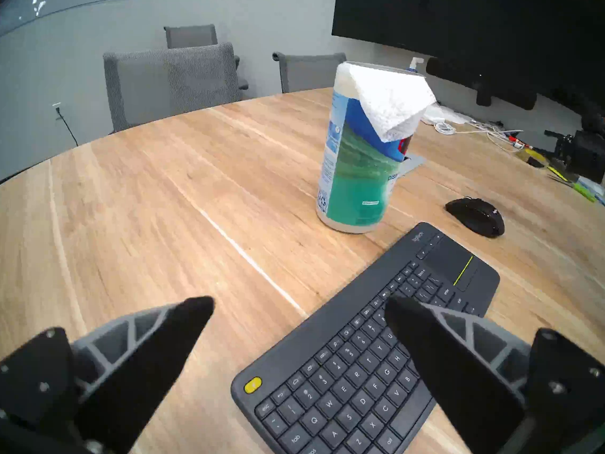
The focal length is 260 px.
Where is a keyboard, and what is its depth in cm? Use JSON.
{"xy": [337, 400], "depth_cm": 20.0}
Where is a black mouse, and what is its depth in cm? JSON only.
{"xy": [479, 215], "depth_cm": 40.9}
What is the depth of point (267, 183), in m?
0.467
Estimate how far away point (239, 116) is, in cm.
73.9
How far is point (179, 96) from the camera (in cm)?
84.4
